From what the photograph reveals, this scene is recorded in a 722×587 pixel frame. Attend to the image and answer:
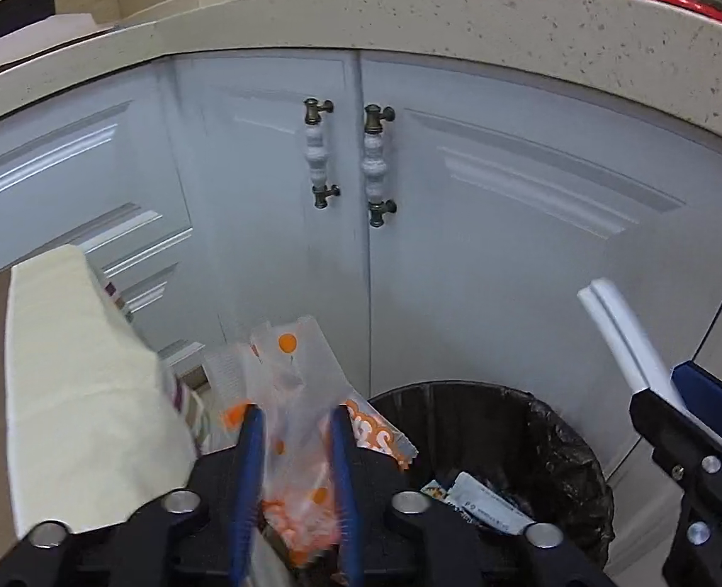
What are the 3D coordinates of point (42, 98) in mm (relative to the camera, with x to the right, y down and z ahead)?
(-431, -283, 447)

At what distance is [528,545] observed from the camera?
6.6 cm

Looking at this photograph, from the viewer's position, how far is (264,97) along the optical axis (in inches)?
18.36

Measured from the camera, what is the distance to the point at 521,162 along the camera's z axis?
29.9 centimetres

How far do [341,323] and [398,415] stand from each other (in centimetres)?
20.7

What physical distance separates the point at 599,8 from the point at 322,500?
0.263m

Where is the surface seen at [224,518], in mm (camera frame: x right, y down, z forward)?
(-25, 43, 73)

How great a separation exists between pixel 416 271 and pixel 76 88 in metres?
0.533

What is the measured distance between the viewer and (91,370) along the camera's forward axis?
0.207 meters

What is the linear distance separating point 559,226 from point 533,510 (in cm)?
27.1

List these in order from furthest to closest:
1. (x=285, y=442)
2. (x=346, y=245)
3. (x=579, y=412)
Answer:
(x=346, y=245) > (x=579, y=412) > (x=285, y=442)

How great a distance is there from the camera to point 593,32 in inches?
7.29

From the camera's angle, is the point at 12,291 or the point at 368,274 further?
the point at 368,274

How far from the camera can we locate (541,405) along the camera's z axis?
37.7cm

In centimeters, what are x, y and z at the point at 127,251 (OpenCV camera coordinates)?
(-39.5, -7.6, 66.8)

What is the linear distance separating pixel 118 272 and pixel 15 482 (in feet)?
1.965

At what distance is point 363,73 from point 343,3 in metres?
0.075

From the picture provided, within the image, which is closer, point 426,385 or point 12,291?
point 12,291

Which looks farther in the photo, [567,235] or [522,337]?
[522,337]

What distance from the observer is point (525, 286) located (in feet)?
1.145

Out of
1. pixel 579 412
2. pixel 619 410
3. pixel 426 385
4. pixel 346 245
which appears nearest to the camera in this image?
pixel 619 410

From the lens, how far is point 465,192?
1.147ft

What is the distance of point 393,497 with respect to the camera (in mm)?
80
